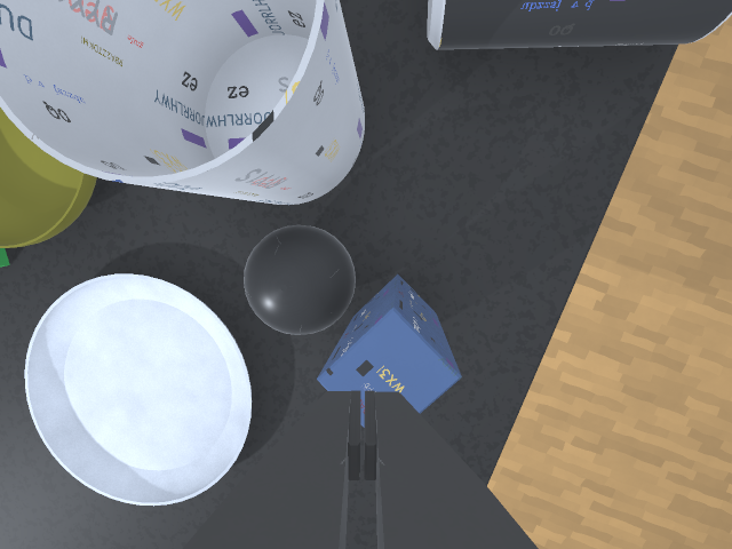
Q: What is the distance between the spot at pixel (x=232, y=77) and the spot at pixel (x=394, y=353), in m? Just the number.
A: 0.181
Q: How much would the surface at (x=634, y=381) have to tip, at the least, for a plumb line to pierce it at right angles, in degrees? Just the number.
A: 0
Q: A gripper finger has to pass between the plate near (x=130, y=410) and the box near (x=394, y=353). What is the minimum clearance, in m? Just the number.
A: 0.068
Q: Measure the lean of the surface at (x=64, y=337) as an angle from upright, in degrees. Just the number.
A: 67
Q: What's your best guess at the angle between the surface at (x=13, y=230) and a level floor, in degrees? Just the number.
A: 39
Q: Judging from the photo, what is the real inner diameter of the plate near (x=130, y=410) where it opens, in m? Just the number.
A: 0.143
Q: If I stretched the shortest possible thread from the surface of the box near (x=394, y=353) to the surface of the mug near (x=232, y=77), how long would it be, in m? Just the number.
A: 0.059
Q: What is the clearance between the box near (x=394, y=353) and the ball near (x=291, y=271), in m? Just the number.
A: 0.006
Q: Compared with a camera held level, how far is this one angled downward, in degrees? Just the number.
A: 81
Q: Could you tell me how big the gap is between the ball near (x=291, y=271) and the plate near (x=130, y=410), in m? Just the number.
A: 0.032
